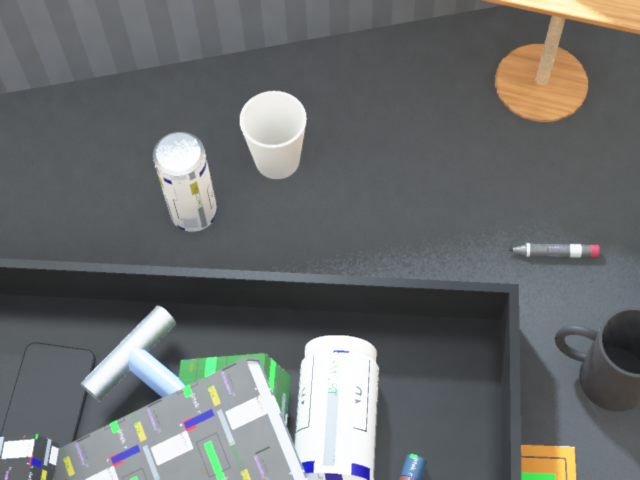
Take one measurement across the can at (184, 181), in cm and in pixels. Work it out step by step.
Actual size ≈ 5.1 cm
Edge pixels: (162, 188), (209, 174)
Size in pixels = √((209 - 162)² + (188 - 174)²) = 49 px
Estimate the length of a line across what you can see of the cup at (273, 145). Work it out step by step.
Actual size ≈ 10.1 cm
Edge pixels: (273, 91), (273, 178)
Size in pixels = 178 - 91 = 87 px
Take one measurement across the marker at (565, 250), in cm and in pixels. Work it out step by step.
Actual size ≈ 9.7 cm
Edge pixels: (509, 249), (599, 251)
Size in pixels = √((599 - 509)² + (251 - 249)²) = 90 px
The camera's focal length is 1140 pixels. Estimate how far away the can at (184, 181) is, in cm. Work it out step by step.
Distance from the camera = focal length · actual size / size in pixels = 1140 · 5.1 / 49 = 118.7 cm
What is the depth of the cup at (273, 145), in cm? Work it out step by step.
Distance from the camera = focal length · actual size / size in pixels = 1140 · 10.1 / 87 = 132.3 cm
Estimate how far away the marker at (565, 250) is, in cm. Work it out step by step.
Distance from the camera = focal length · actual size / size in pixels = 1140 · 9.7 / 90 = 122.9 cm
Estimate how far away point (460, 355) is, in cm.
120.1
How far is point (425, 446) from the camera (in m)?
1.158
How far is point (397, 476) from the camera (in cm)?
114.5
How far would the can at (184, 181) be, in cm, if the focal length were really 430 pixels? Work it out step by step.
Distance from the camera = focal length · actual size / size in pixels = 430 · 5.1 / 49 = 44.8 cm
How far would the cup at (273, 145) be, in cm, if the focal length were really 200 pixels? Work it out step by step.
Distance from the camera = focal length · actual size / size in pixels = 200 · 10.1 / 87 = 23.2 cm
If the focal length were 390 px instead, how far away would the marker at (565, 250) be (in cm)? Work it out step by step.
Distance from the camera = focal length · actual size / size in pixels = 390 · 9.7 / 90 = 42.0 cm
